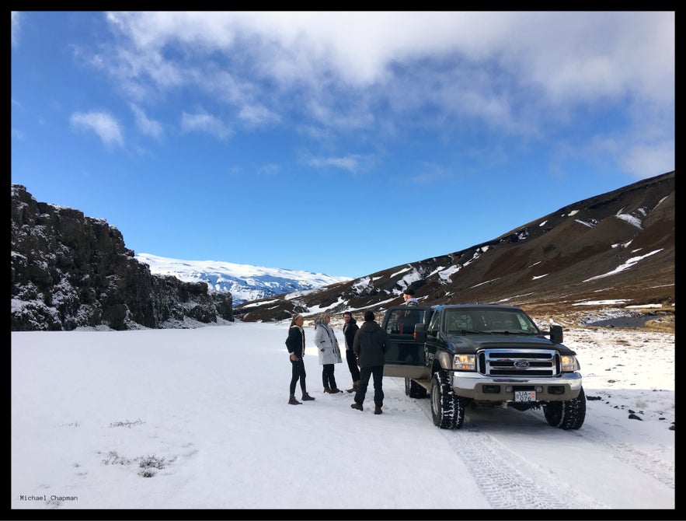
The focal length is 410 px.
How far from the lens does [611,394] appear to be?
401 inches

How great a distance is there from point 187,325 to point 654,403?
240 ft

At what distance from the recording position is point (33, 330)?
38.0m

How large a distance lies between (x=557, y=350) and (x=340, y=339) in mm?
33042

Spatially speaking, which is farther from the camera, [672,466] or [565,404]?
[565,404]

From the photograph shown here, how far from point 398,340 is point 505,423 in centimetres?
308

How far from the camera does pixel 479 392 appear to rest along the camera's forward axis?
7.07m

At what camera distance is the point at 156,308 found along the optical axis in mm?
65125

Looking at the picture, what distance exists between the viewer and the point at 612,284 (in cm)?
6438

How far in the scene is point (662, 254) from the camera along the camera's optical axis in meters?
74.2

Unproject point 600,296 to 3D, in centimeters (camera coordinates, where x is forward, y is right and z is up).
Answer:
(3959, 2465, -346)

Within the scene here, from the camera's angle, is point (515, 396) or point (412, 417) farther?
point (412, 417)

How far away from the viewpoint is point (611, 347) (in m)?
14.8

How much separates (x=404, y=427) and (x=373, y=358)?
5.42 ft

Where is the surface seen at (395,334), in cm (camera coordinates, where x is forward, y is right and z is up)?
(1054, 133, -189)

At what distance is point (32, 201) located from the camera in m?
43.0

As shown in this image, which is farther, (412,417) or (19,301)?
(19,301)

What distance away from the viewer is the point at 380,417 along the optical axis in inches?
343

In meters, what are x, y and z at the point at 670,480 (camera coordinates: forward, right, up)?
(5.03, 3.99, -2.67)

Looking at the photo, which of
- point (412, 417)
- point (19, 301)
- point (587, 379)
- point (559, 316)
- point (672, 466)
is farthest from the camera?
point (19, 301)

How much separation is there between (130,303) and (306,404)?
53926 mm

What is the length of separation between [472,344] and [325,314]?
4.45m

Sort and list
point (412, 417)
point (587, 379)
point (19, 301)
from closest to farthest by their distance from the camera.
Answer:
point (412, 417) → point (587, 379) → point (19, 301)
